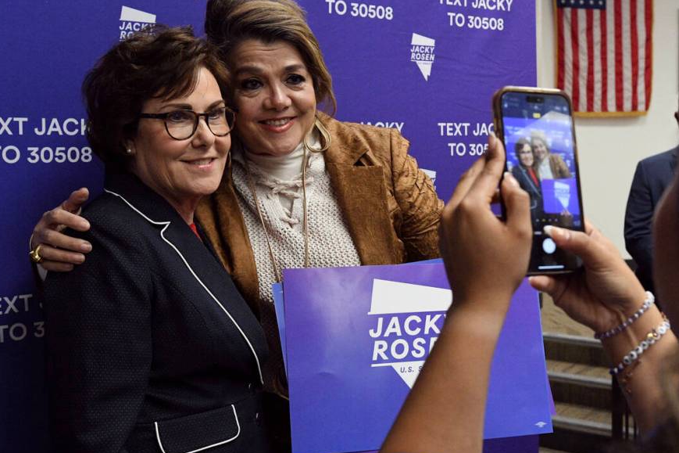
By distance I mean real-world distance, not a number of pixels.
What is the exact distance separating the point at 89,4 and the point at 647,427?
1681 millimetres

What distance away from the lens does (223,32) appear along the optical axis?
1794mm

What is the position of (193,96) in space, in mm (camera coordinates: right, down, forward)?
(-320, -284, 1608)

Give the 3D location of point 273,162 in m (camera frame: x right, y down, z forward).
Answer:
(-0.17, -0.16, 1.86)

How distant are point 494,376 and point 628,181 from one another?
557 cm

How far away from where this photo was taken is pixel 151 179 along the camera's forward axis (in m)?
1.62

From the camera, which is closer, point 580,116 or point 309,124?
point 309,124

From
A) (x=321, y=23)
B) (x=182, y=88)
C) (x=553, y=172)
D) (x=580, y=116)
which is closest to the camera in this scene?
(x=553, y=172)

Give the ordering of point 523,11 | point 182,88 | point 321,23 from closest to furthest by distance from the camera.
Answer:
point 182,88
point 321,23
point 523,11

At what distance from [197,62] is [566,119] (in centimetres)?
83

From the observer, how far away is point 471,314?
78 centimetres

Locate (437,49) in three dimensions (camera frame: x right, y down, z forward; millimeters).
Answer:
(358, -642, 2667)

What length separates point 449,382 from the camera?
74cm

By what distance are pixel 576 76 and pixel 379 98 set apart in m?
4.48

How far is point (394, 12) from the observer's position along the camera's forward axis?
2570 millimetres

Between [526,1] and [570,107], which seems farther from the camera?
[526,1]

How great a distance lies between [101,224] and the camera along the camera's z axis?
1464 mm

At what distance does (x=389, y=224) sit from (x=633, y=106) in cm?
554

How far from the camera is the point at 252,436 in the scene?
5.21ft

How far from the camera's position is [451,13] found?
2.69 m

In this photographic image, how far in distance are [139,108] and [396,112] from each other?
1.20m

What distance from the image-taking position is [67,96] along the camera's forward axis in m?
1.92

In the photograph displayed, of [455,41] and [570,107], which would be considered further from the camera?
[455,41]
